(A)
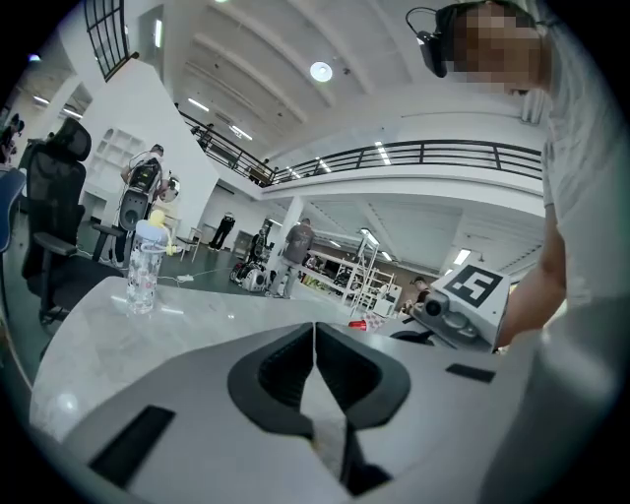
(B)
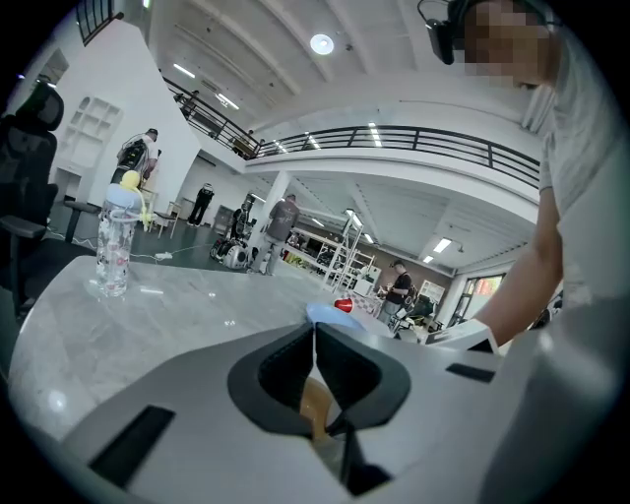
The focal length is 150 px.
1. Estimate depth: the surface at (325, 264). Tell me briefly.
Somewhere near 2.58 metres.
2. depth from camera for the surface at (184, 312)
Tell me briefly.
Looks like 0.26 metres.
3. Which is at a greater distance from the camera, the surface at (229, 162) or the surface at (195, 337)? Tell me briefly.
The surface at (229, 162) is farther.
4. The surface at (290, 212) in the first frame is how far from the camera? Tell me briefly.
3.62 metres, roughly.
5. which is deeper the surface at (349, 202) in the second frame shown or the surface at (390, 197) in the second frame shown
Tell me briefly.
I'd go with the surface at (349, 202) in the second frame shown.
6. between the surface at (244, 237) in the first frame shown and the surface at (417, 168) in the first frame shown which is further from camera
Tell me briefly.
That would be the surface at (244, 237) in the first frame shown.
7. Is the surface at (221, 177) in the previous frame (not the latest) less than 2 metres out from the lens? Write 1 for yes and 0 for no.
0
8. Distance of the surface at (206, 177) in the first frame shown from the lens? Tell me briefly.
Looks like 2.81 metres.
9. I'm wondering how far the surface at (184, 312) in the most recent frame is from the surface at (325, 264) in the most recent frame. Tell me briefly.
The distance is about 2.38 metres.
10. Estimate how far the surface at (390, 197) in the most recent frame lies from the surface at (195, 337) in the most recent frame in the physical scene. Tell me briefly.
It comes to 3.56 metres.
